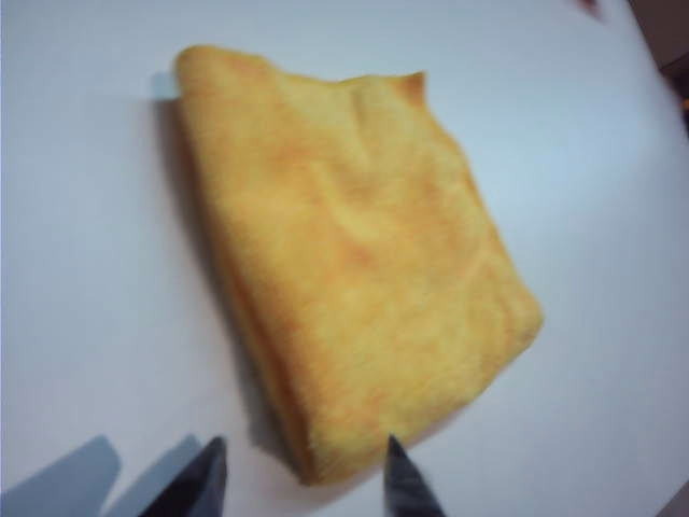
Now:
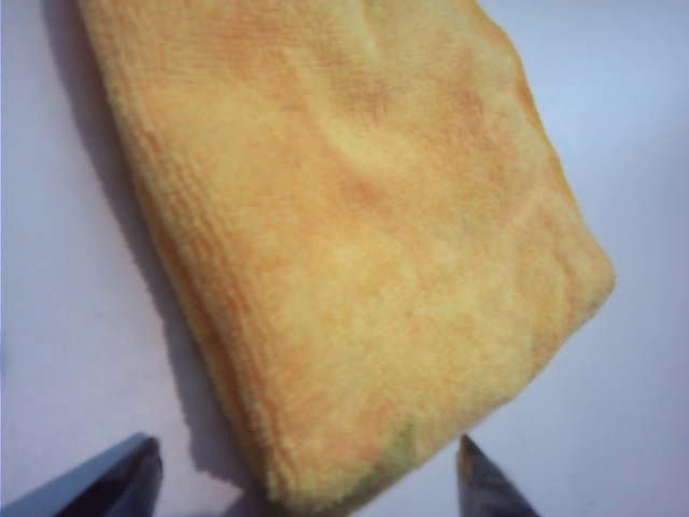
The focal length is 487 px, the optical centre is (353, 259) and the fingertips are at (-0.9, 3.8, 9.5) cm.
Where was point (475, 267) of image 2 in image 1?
[438, 306]
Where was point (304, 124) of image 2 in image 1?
[321, 211]
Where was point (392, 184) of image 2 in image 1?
[379, 249]
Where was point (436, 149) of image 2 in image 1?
[408, 224]
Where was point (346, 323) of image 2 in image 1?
[353, 341]
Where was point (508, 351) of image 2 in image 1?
[463, 366]
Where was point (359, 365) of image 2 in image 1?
[362, 368]
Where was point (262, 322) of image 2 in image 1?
[303, 336]
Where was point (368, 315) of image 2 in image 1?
[367, 336]
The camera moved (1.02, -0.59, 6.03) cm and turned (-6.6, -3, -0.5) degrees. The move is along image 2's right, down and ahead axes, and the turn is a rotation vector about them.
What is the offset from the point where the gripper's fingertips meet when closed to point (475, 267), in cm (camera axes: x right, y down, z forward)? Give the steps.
Match in image 1: (438, 306)
Lens distortion: small, but there's too little parallax to triangulate reliably
Depth by eye ≈ 14.8 cm
Right of the camera = (x - centre x) × depth / focal length = (475 - 353) × 14.8 / 487 = 3.7 cm
Down from the camera = (y - centre y) × depth / focal length = (267 - 259) × 14.8 / 487 = 0.2 cm
From the fingertips = (right, down, depth) - fingertips = (3.7, 0.2, 14.8) - (-0.9, 3.8, 9.5) = (4.6, -3.6, 5.3) cm
Between the fingers? no
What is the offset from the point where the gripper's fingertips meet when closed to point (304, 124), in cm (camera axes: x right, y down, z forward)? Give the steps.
Match in image 1: (321, 211)
Lens distortion: small
With the camera's turn undone = (321, 211) rotated by (6.6, 3, 0.5) degrees = (347, 153)
Parallax in x = 347 - 304 = 43 px
Pixels from centre = 347 - 353 = -6 px
Depth = (focal length × move right - pixels from centre × move ahead) / parallax = (487 × 1.02 - (-6) × 6.03) / 43 = (496.74 - (-36.18)) / 43 = 532.92 / 43 = 12.4 cm
Right of the camera = (x - centre x) × depth / focal length = (304 - 353) × 12.4 / 487 = -1.2 cm
Down from the camera = (y - centre y) × depth / focal length = (124 - 259) × 12.4 / 487 = -3.4 cm
From the fingertips = (right, down, depth) - fingertips = (-1.2, -3.4, 12.4) - (-0.9, 3.8, 9.5) = (-0.3, -7.2, 2.9) cm
Between the fingers? no
